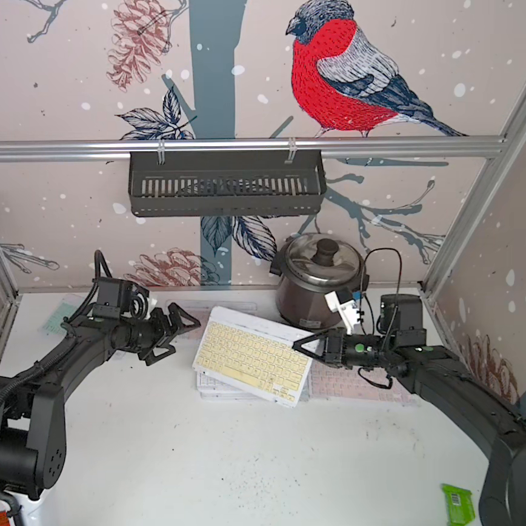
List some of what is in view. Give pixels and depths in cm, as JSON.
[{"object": "black hanging basket", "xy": [162, 183], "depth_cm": 95.5}]
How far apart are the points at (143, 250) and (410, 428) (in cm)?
77.7
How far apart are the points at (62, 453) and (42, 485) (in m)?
0.052
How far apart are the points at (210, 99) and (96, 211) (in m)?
0.383
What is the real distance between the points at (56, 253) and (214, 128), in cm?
53.9
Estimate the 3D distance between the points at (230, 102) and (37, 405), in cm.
72.6
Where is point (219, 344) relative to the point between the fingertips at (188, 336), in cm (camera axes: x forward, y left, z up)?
0.3, -6.5, -1.8
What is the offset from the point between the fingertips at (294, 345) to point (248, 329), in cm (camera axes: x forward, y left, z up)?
5.7, 8.2, 3.0
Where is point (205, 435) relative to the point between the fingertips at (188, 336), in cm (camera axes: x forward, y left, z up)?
2.9, -3.6, -21.7
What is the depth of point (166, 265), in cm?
122.2
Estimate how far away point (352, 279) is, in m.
1.018
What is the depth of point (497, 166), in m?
0.963
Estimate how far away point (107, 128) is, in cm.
93.5
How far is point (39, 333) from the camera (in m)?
1.147
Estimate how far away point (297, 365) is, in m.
0.836
